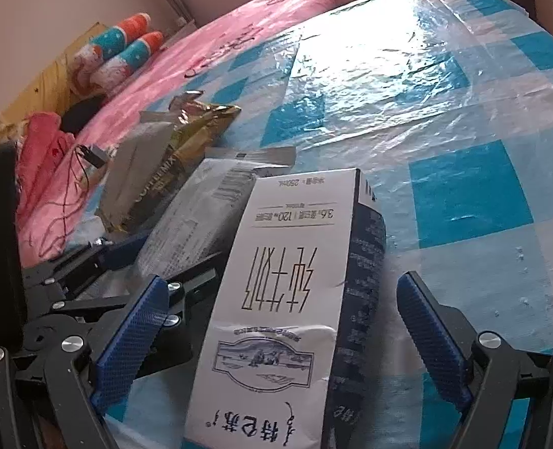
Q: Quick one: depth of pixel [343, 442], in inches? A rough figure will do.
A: Somewhere near 4 inches.
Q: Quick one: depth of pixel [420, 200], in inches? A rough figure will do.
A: Somewhere near 6 inches.
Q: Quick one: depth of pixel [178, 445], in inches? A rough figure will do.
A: Somewhere near 5 inches.
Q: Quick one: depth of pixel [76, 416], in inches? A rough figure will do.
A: Somewhere near 2 inches.
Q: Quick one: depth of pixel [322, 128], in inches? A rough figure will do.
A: Somewhere near 9 inches.
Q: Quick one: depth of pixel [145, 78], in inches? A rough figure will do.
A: Somewhere near 60 inches.
